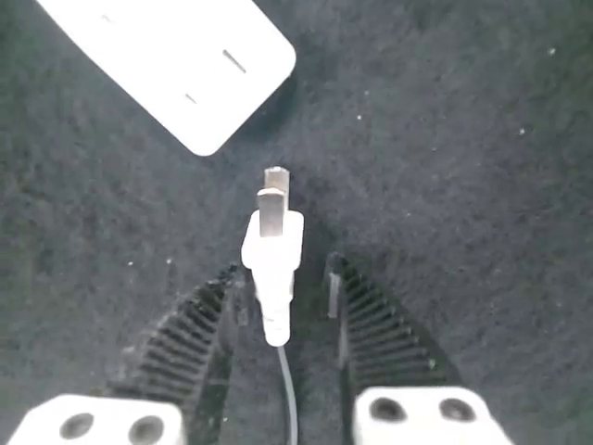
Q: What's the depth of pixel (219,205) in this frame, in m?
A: 0.119m
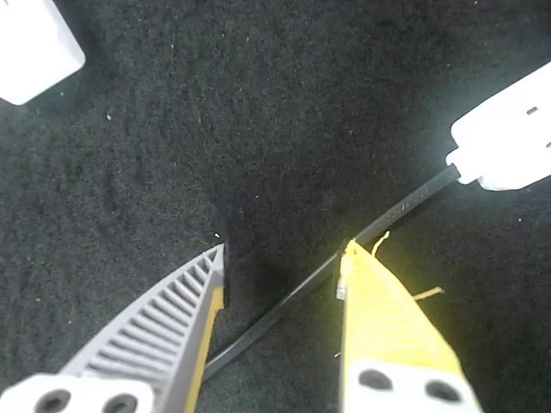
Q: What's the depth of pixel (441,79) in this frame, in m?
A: 0.145m
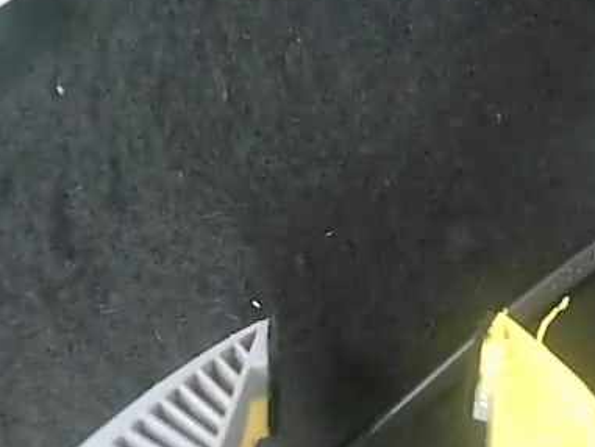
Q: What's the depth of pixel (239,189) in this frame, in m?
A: 0.141m
